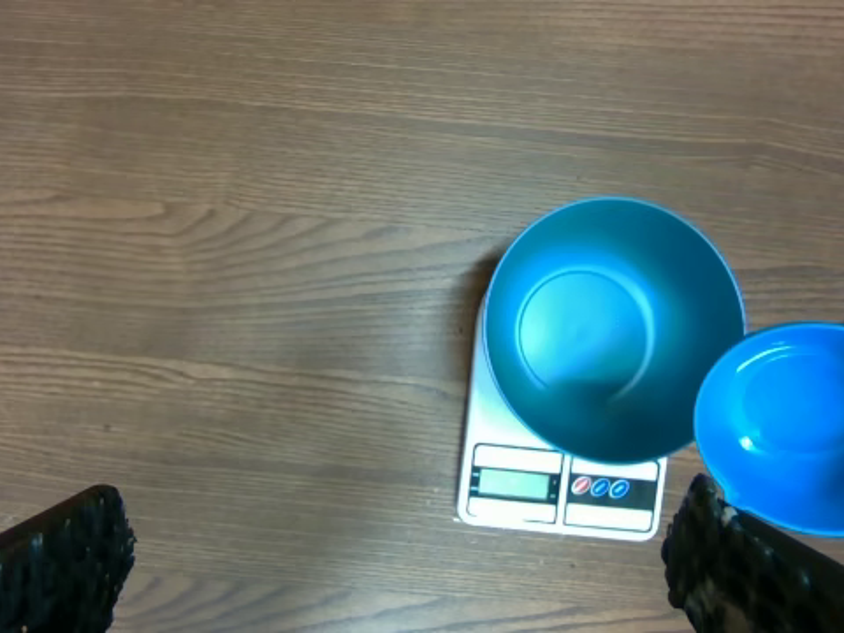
**Question:** Would the white scale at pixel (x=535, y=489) remain out ahead of the end effector after it moves 38 centimetres forward? Yes or no?
**Answer:** no

**Question:** In 3D, how far are the fingertips from the small blue scoop at pixel (x=823, y=421), in cm? Reply in plain English.
**Answer:** approx 23.5 centimetres

**Question:** How big is the gap between the gripper tips and the blue bowl at pixel (x=612, y=315), in cm? Reply in plain English.
**Answer:** approx 35.8 centimetres

**Question:** Compute the lateral displacement of the white scale from the center of the fingertips. (Unit: cm) Reply in plain English.
**Answer:** Looks like 9.4 centimetres right.

